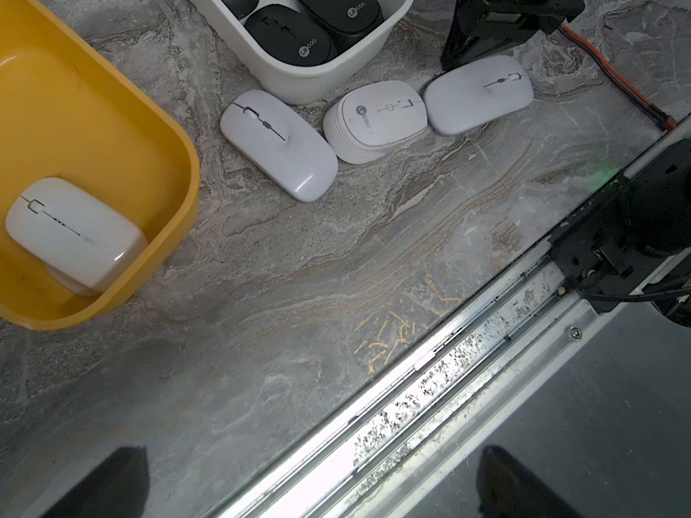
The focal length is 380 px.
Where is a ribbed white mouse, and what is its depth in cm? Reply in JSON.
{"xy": [376, 121], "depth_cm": 32.6}
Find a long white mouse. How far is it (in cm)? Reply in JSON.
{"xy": [277, 144], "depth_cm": 32.0}
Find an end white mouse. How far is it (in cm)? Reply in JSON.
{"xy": [478, 92], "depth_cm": 35.9}
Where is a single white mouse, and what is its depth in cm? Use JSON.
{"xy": [74, 230], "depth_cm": 28.0}
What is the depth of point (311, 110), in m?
0.356
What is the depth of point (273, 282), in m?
0.321
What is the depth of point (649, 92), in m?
0.399
